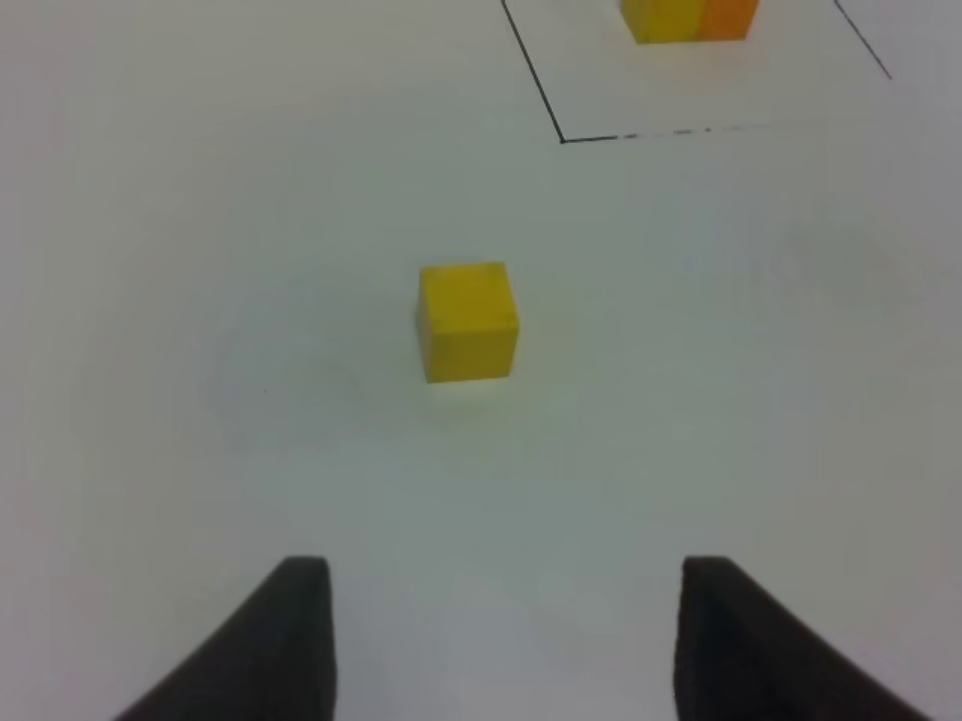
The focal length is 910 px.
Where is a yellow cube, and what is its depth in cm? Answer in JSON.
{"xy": [469, 323], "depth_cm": 37.9}
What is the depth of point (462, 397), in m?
0.41
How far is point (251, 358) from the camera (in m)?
0.41
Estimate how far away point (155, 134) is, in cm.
49.7
